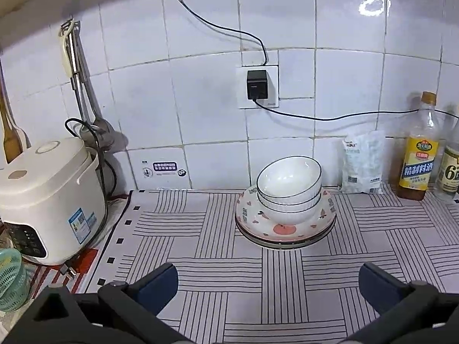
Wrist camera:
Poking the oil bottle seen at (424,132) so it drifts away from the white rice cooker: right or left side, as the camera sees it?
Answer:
left
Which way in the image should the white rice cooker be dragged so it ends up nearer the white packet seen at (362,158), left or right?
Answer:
right
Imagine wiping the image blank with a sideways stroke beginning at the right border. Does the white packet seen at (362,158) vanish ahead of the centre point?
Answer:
yes
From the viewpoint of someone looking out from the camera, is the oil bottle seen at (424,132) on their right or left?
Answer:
right
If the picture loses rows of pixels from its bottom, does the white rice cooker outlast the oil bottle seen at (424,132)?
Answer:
no
